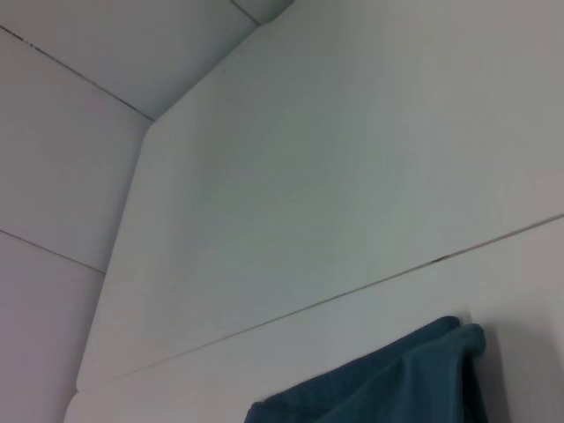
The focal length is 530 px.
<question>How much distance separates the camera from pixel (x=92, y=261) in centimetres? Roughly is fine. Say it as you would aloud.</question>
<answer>one hundred one centimetres</answer>
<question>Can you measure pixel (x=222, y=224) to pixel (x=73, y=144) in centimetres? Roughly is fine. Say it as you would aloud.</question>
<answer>forty-seven centimetres</answer>
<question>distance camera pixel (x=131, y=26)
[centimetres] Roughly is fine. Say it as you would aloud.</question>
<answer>ninety-eight centimetres</answer>
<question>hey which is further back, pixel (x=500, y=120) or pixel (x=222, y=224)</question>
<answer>pixel (x=222, y=224)</answer>
